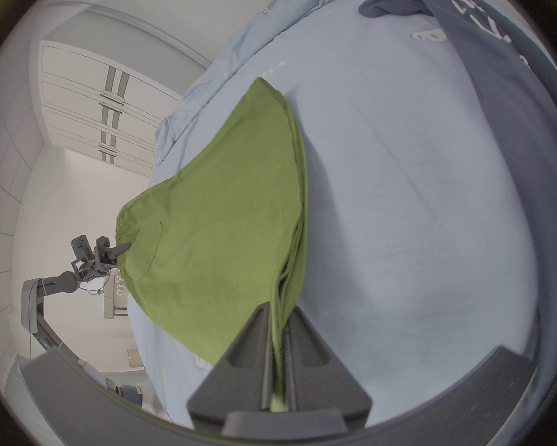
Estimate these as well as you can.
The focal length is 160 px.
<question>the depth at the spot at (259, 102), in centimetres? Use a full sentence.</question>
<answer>Looking through the camera, the spot at (259, 102) is about 13.9 centimetres away.</answer>
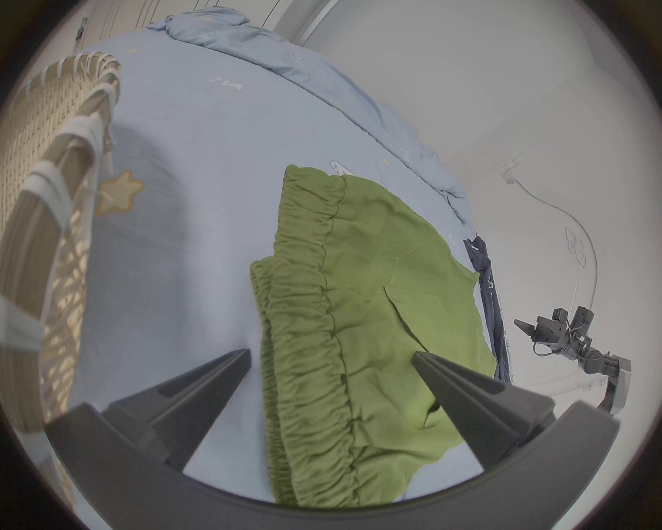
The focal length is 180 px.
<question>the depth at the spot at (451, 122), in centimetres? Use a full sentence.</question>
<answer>Looking through the camera, the spot at (451, 122) is about 104.9 centimetres away.</answer>
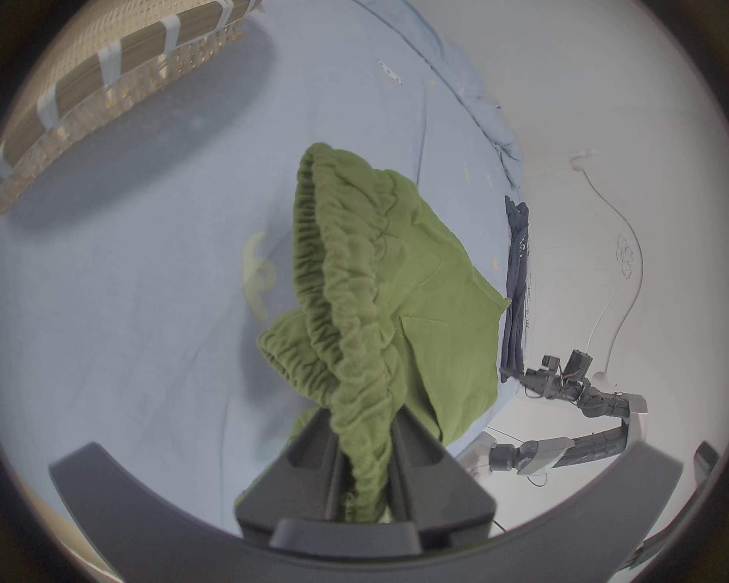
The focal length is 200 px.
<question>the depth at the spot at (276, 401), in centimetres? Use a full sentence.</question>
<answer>Looking through the camera, the spot at (276, 401) is about 11.9 centimetres away.</answer>
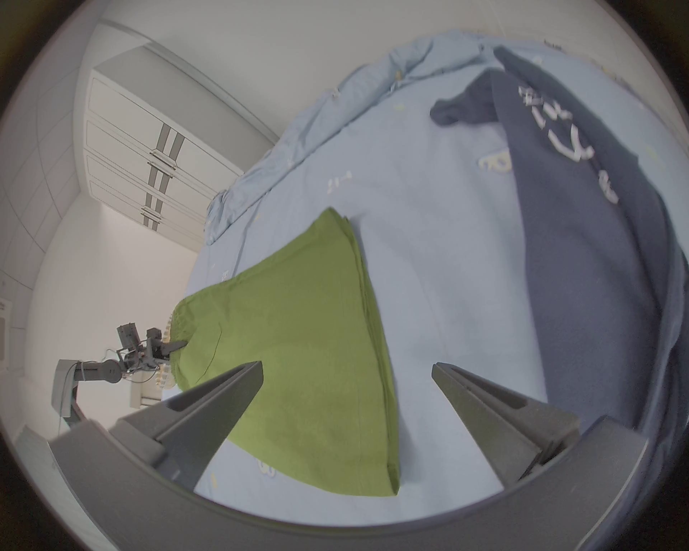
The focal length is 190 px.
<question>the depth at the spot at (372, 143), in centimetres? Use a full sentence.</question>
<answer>Looking through the camera, the spot at (372, 143) is about 28.1 centimetres away.</answer>
